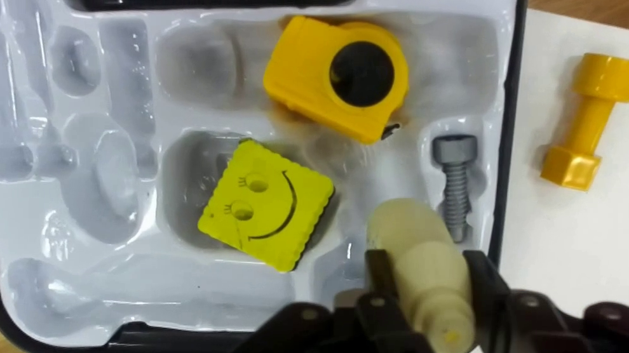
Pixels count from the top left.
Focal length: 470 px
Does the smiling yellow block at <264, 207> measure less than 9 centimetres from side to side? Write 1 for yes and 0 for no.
1
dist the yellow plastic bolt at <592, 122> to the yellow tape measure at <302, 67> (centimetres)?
15.2
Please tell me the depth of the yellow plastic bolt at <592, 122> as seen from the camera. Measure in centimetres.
24.2
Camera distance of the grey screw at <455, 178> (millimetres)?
221
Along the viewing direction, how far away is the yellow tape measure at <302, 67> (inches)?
8.4
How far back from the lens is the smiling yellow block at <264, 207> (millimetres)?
219
